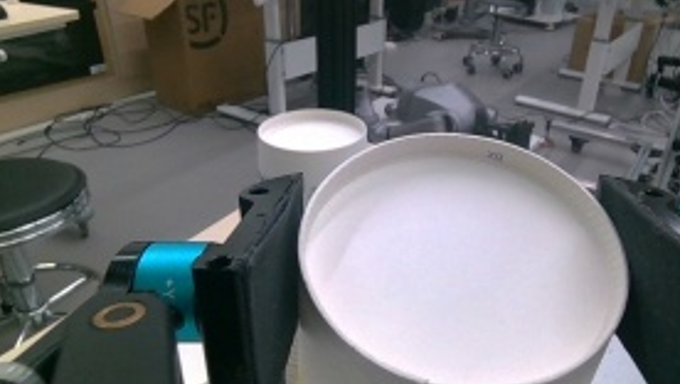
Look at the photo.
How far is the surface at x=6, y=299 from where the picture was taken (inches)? 50.0 in
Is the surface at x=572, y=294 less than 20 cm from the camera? yes
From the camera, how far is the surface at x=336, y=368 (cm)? 8.3 cm
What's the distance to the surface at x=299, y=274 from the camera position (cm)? 9.0 cm
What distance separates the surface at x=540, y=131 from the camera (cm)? 239.5 cm
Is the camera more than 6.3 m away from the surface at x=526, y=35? no
